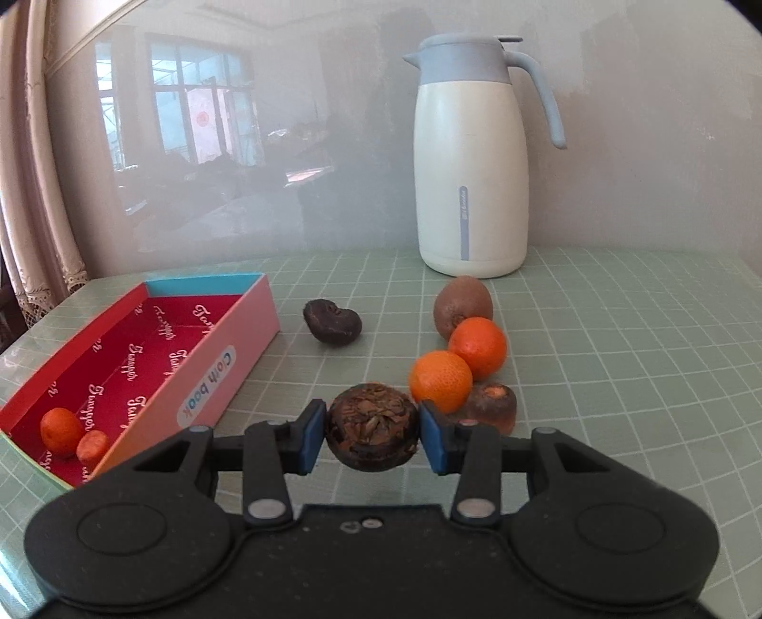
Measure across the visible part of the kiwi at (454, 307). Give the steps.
Physical span ≈ 4.6 cm
Endpoints: (434, 318), (488, 291)
Span in the image = sqrt((488 - 434)^2 + (318 - 291)^2) = 60 px
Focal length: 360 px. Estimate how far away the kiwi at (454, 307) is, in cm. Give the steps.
Depth = focal length * physical span / span in the image = 360 * 4.6 / 60 = 27.6 cm
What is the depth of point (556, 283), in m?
0.336
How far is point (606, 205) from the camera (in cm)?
39.5
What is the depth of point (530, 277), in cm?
35.3
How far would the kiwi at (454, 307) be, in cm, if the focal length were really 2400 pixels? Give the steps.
Depth = focal length * physical span / span in the image = 2400 * 4.6 / 60 = 184.0 cm
